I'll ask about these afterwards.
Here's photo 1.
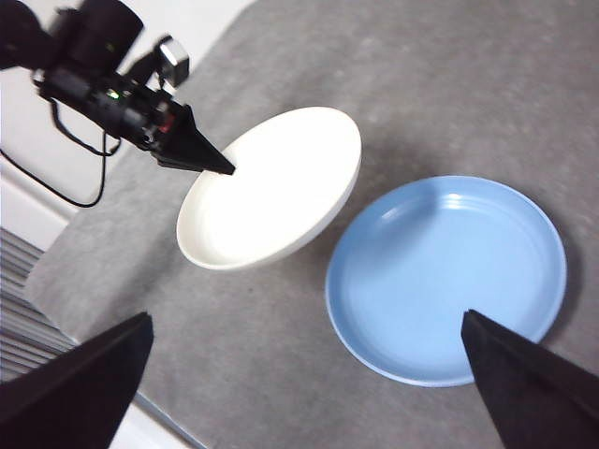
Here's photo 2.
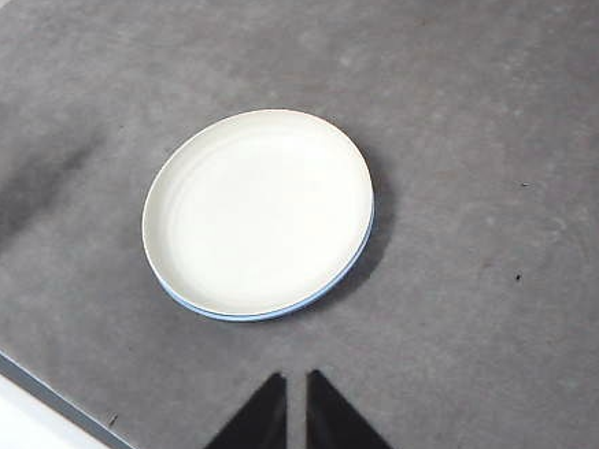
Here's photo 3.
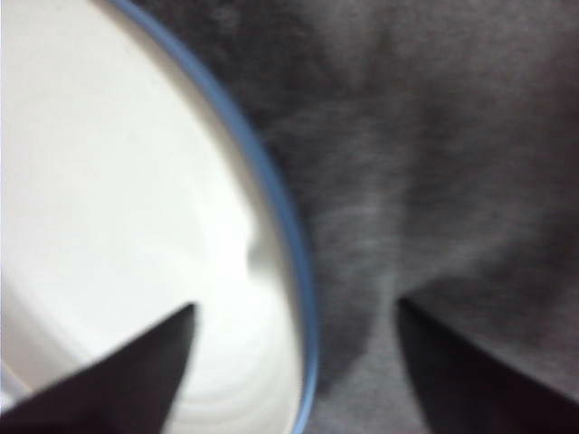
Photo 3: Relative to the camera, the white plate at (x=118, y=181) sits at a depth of 15 cm.
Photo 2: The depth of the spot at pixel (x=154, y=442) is 46 cm.
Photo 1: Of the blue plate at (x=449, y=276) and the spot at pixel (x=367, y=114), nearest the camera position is the blue plate at (x=449, y=276).
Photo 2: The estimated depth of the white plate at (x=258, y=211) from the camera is 55 cm.
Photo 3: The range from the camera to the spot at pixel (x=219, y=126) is 12 cm.
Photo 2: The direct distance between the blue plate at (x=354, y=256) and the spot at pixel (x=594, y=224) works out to 19 cm.
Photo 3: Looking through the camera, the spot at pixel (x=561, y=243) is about 10 cm away.
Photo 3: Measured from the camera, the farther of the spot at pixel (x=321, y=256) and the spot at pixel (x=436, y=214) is the spot at pixel (x=321, y=256).
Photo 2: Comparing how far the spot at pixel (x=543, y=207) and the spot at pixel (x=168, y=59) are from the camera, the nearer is the spot at pixel (x=543, y=207).
